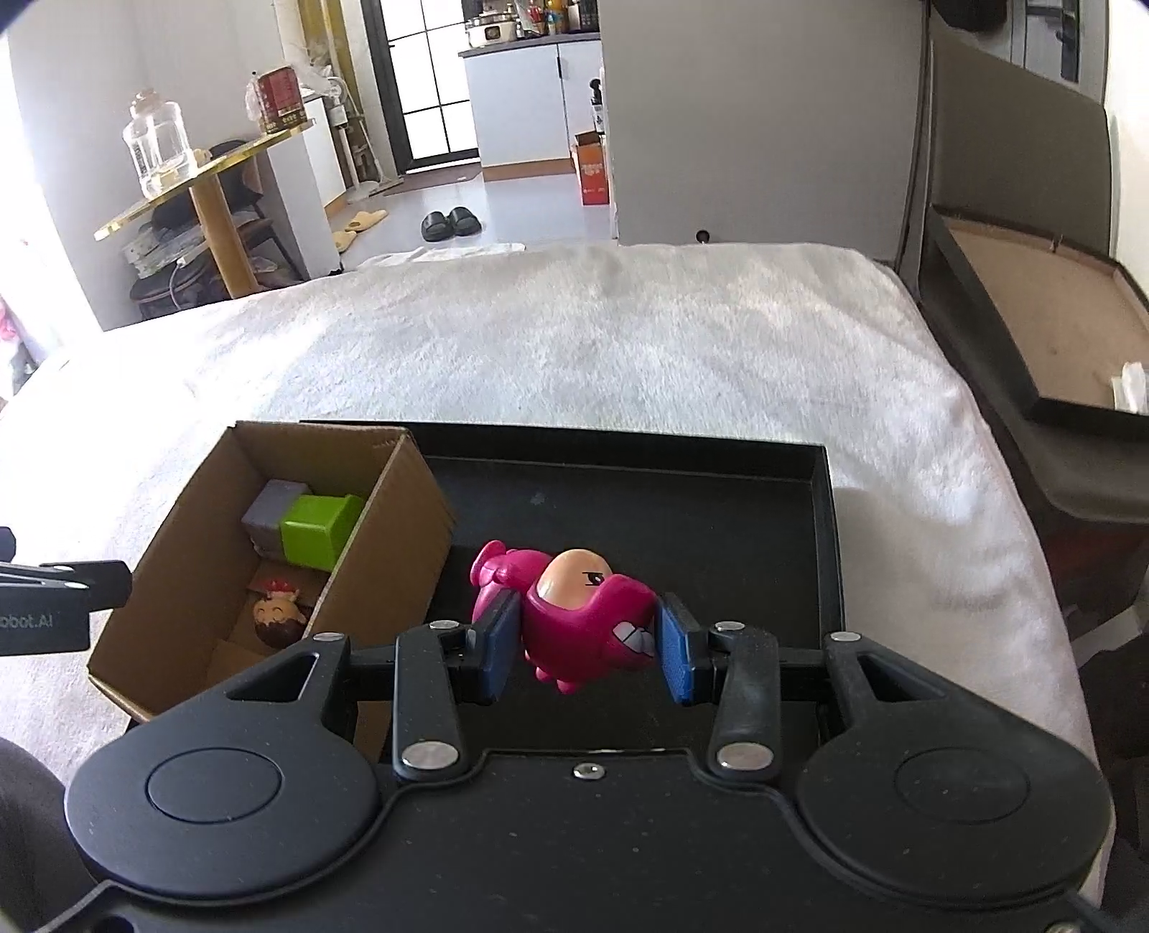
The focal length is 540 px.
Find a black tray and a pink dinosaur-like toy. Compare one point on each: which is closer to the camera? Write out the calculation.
Black tray: at (727, 526), depth ≈ 32.4 cm
Pink dinosaur-like toy: at (584, 613), depth ≈ 12.5 cm
Comparison: 12.5 < 32.4
Answer: pink dinosaur-like toy
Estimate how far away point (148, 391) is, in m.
0.57
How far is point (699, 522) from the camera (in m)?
0.33
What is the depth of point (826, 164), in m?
1.24
